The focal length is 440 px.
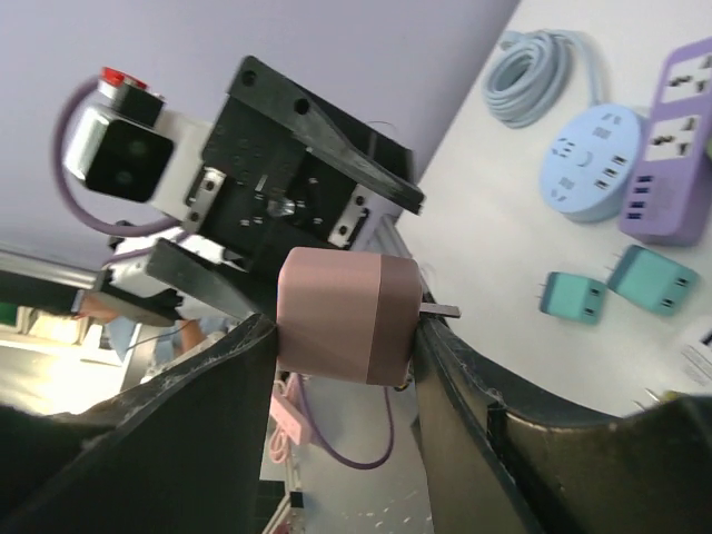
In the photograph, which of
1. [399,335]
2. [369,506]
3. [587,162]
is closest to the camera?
[399,335]

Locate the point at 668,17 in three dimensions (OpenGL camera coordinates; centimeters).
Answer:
(28.9, 22.6, -39.8)

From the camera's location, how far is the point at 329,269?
0.128 m

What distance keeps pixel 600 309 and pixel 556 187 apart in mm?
125

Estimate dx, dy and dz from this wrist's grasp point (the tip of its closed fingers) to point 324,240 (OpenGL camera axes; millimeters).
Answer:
(-14, 32, -107)

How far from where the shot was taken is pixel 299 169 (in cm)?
24.5

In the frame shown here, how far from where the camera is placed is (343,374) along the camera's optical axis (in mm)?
131

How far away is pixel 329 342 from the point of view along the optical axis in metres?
0.129

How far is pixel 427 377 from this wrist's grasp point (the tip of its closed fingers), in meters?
0.045

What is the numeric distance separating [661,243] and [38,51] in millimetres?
774

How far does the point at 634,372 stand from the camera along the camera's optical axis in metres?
0.340

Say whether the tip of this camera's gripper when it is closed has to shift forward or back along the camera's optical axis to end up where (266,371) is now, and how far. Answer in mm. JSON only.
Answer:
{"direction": "back", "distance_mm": 30}

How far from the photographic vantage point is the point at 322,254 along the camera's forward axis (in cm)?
13.6

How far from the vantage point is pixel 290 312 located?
0.129 meters

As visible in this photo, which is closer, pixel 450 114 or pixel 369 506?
pixel 369 506

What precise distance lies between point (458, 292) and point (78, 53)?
24.43 inches

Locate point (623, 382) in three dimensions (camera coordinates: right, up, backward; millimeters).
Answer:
(216, -95, -345)

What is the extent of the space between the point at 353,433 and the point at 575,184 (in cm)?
51.4

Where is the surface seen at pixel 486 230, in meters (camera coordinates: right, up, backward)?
(0.168, 0.041, -0.549)

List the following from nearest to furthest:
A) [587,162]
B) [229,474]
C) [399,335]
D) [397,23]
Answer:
[229,474]
[399,335]
[587,162]
[397,23]

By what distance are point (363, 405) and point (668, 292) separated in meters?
0.495

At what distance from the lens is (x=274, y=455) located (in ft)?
3.354

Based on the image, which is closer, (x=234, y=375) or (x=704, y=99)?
(x=234, y=375)

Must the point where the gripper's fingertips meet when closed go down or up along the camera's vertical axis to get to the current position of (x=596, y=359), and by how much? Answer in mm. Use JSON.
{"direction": "down", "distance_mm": 64}

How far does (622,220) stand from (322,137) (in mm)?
281

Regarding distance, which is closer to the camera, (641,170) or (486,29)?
(641,170)

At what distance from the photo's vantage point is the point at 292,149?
0.771ft
